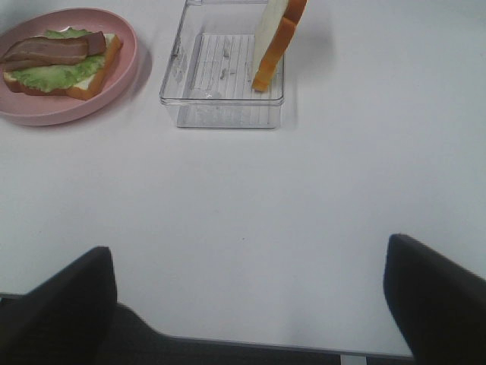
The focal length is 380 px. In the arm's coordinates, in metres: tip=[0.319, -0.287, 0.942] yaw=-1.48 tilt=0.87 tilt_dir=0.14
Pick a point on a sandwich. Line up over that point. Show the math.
Sandwich: at (68, 62)
Where the gripper would land: (254, 334)
Offset right in the picture ≈ -0.214 m
Offset up in the picture ≈ 0.302 m
Picture right, in the arm's axes = (cos(yaw), sin(yaw)) = (cos(-1.48), sin(-1.48)) = (0.091, -0.996)
Picture up, in the arm's axes = (-sin(yaw), cos(yaw)) = (0.996, 0.091)
Move = offset right * picture right + offset up * picture up = -0.214 * (0.091, -0.996) + 0.302 * (0.996, 0.091) = (0.281, 0.241) m
Target = tip + move = (0.319, -0.287) + (0.281, 0.241) = (0.600, -0.046) m
Length of the move = sqrt(0.281^2 + 0.241^2) = 0.370 m
Lined up already (within 0.02 m)? 0.370 >= 0.02, so no
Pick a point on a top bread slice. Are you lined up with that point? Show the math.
Top bread slice: at (276, 30)
Where the gripper would land: (254, 334)
Offset right in the picture ≈ 0.029 m
Offset up in the picture ≈ 0.277 m
Picture right, in the arm's axes = (cos(yaw), sin(yaw)) = (cos(-1.48), sin(-1.48)) = (0.091, -0.996)
Picture up, in the arm's axes = (-sin(yaw), cos(yaw)) = (0.996, 0.091)
Move = offset right * picture right + offset up * picture up = 0.029 * (0.091, -0.996) + 0.277 * (0.996, 0.091) = (0.279, -0.004) m
Target = tip + move = (0.319, -0.287) + (0.279, -0.004) = (0.598, -0.291) m
Length of the move = sqrt(0.279^2 + (-0.004)^2) = 0.279 m
Lined up (within 0.02 m)? 0.279 >= 0.02, so no
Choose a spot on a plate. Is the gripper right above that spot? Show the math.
Plate: at (24, 109)
Where the gripper would land: (254, 334)
Offset right in the picture ≈ -0.266 m
Offset up in the picture ≈ 0.252 m
Picture right, in the arm's axes = (cos(yaw), sin(yaw)) = (cos(-1.48), sin(-1.48)) = (0.091, -0.996)
Picture up, in the arm's axes = (-sin(yaw), cos(yaw)) = (0.996, 0.091)
Move = offset right * picture right + offset up * picture up = -0.266 * (0.091, -0.996) + 0.252 * (0.996, 0.091) = (0.227, 0.288) m
Target = tip + move = (0.319, -0.287) + (0.227, 0.288) = (0.546, 0.001) m
Length of the move = sqrt(0.227^2 + 0.288^2) = 0.367 m
Lined up (within 0.02 m)? 0.367 >= 0.02, so no
